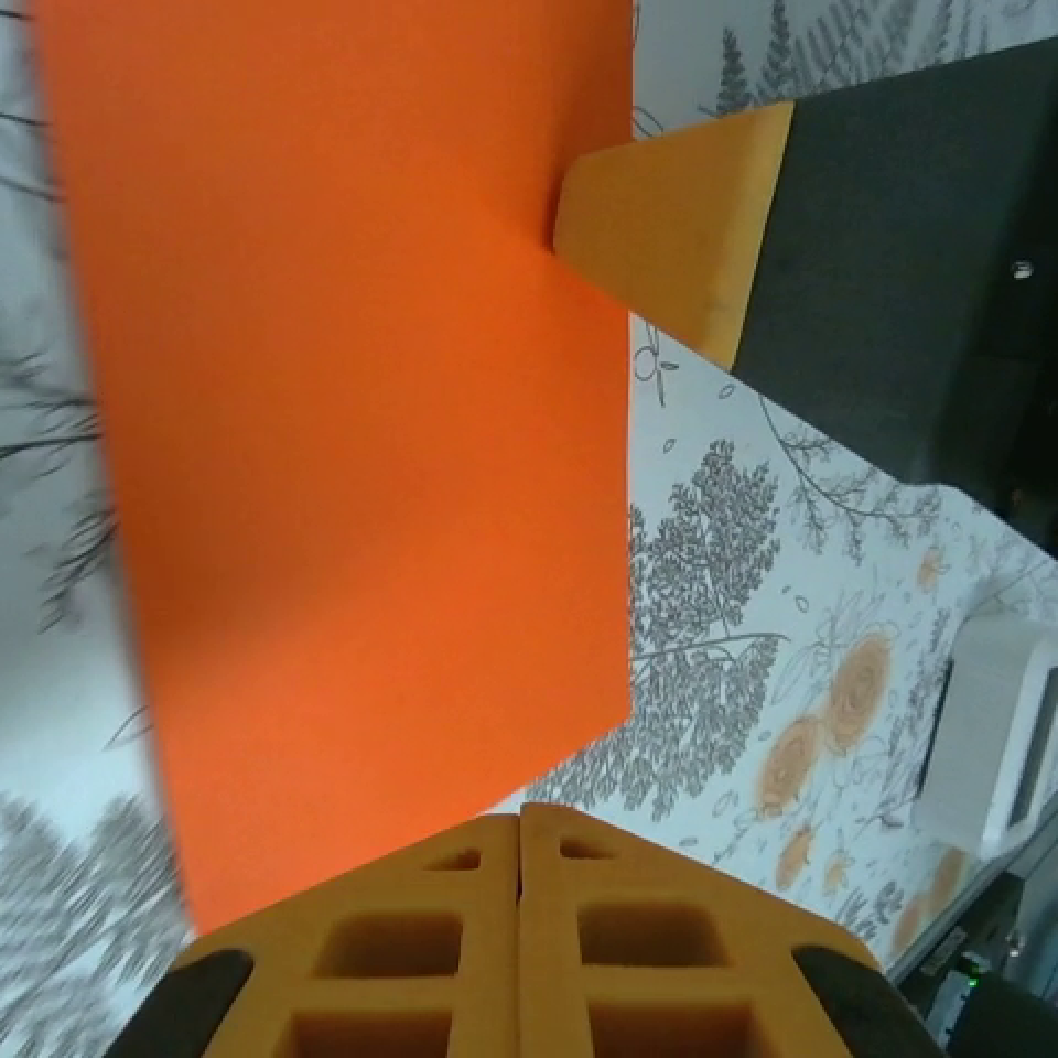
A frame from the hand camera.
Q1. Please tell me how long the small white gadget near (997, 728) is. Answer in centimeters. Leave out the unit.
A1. 9.0

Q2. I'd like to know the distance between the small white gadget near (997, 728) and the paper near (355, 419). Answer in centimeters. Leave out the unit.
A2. 28.8

